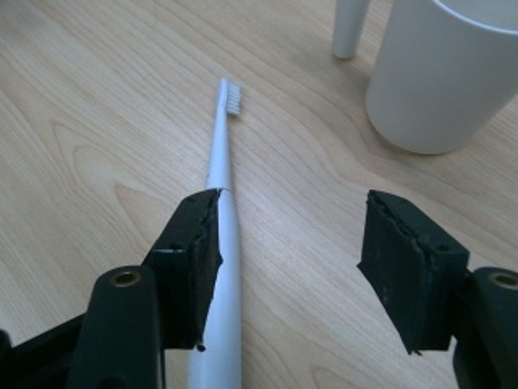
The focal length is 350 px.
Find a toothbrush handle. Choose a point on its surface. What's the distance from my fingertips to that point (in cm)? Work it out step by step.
Where the fingertips would meet: pixel (289, 214), depth ≈ 11.2 cm
Toothbrush handle: pixel (343, 47), depth ≈ 23.0 cm
Forward = object depth - fingertip depth = 23.0 - 11.2 = 11.8 cm
Right of the fingertips ≈ 4.5 cm
Down from the fingertips ≈ -10.2 cm
Distance = √(forward² + right² + down²) = √(11.8² + 4.5² + (-10.2)²) = 16.2 cm
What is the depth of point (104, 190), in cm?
21.7
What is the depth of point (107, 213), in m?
0.211
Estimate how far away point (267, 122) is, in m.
0.228
